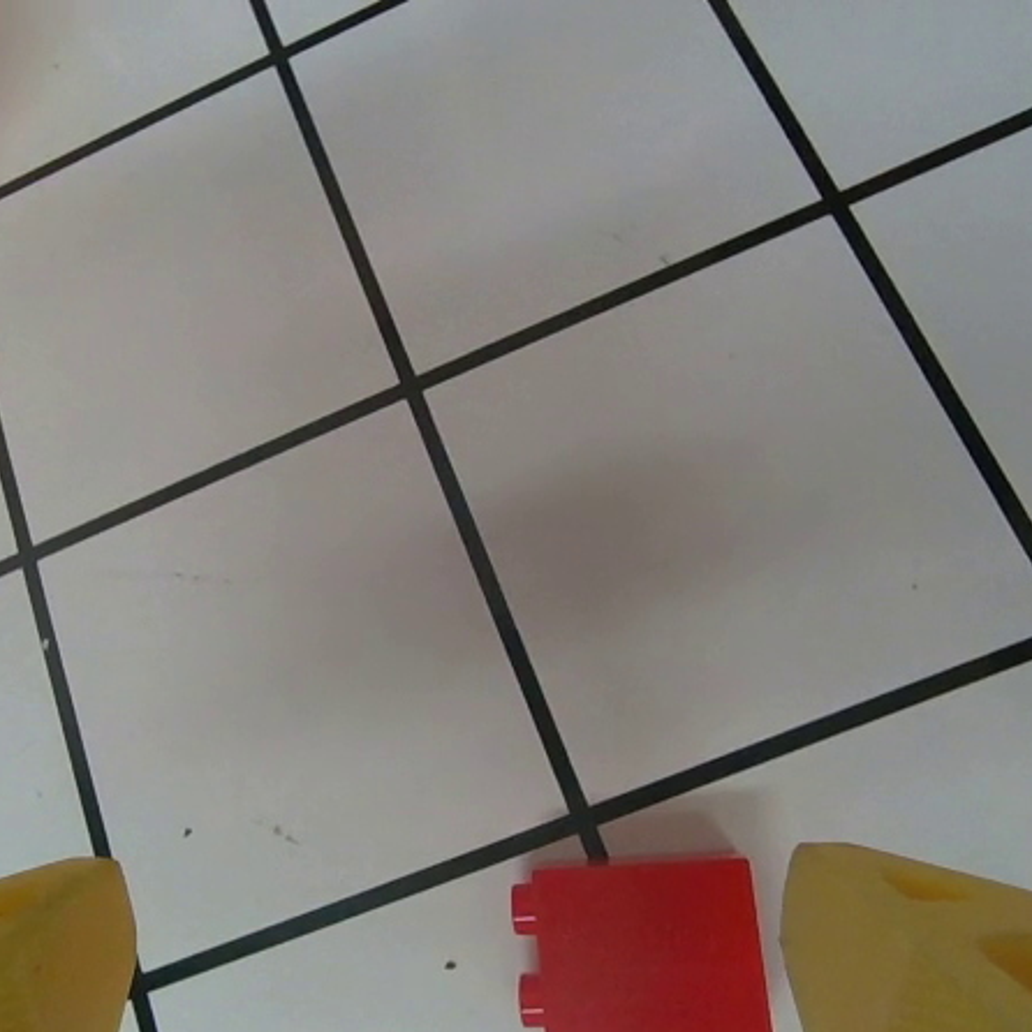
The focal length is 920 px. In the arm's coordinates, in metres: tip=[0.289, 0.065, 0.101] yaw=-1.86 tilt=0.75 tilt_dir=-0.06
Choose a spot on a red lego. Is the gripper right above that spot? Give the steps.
Red lego: at (651, 942)
Spot straight below the gripper: (545, 855)
Offset right in the image ≈ 0.019 m
Offset up in the image ≈ -0.014 m
Image right, in the arm's axes = (cos(yaw), sin(yaw)) = (cos(-1.86), sin(-1.86)) = (-0.285, -0.958)
Image up, in the arm's axes = (-sin(yaw), cos(yaw)) = (0.958, -0.285)
Move = offset right × image right + offset up × image up = 0.019 × (-0.285, -0.958) + (-0.014) × (0.958, -0.285) = (-0.019, -0.014) m
Target = tip + move = (0.289, 0.065) + (-0.019, -0.014) = (0.270, 0.051) m
Distance to move = √((-0.019)² + (-0.014)²) = 0.024 m
Lined up (within 0.02 m)? 0.024 ≥ 0.02, so no
